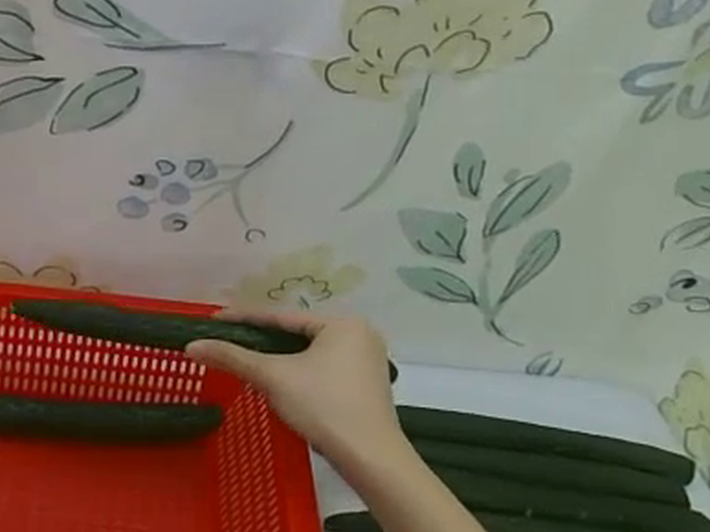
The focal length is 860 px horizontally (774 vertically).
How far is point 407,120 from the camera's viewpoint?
60.3 cm

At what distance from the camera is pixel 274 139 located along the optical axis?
0.589 m

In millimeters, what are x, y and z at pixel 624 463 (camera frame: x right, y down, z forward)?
(191, 163, 749)

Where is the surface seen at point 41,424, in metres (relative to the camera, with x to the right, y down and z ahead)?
(-0.225, 0.133, 0.607)

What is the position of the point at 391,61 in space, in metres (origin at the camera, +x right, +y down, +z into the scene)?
(0.023, -0.143, 0.563)

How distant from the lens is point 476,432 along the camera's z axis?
70.5 cm

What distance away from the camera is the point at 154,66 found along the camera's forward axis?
538 mm

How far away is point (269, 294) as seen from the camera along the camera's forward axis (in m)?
0.708

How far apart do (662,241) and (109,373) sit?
43.3cm

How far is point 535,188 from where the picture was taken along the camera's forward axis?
67.9 cm

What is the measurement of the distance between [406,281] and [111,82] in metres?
0.301

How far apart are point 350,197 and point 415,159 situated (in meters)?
0.053

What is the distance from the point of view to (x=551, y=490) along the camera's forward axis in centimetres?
69.9

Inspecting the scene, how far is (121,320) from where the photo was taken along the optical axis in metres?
0.520

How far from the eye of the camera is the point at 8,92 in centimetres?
52.2
